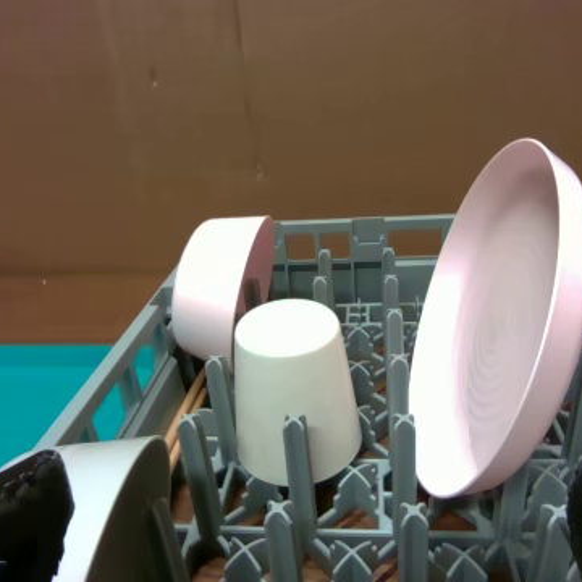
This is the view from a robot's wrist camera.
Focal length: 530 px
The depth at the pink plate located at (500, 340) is 11.4 inches.
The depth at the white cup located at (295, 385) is 10.5 inches.
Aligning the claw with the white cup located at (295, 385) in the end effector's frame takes 0.5 inches to the left and 3.3 inches down.
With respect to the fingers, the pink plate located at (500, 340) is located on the right.
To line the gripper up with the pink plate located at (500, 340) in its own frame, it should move 3.9 inches to the right and 2.9 inches down.
